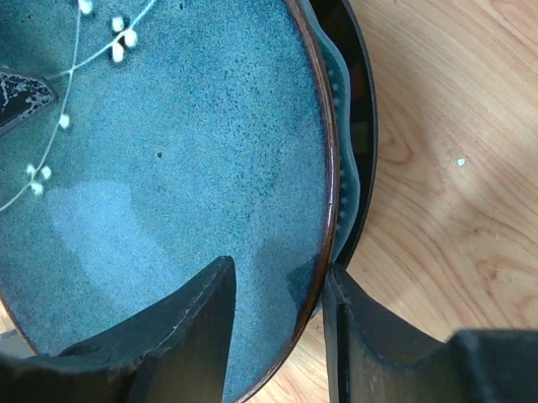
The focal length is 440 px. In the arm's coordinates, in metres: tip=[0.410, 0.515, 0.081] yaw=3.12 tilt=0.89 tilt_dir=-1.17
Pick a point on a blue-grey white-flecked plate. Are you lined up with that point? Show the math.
Blue-grey white-flecked plate: at (171, 172)
Where the gripper would land, going straight down: (278, 266)
Gap right in the picture ≈ -0.054 m
Gap up in the picture ≈ 0.034 m
Picture right, in the arm's axes = (cos(yaw), sin(yaw)) = (cos(3.12), sin(3.12)) = (-1.000, 0.022)
Picture up, in the arm's axes = (-sin(yaw), cos(yaw)) = (-0.022, -1.000)
Move = gap right · picture right + gap up · picture up = -0.054 · (-1.000, 0.022) + 0.034 · (-0.022, -1.000) = (0.053, -0.035) m
New position = tip + move = (0.410, 0.515) + (0.053, -0.035) = (0.463, 0.480) m
Length of the move = √(0.053² + (-0.035)²) = 0.064 m
Lined up (within 0.02 m)? 0.064 ≥ 0.02, so no
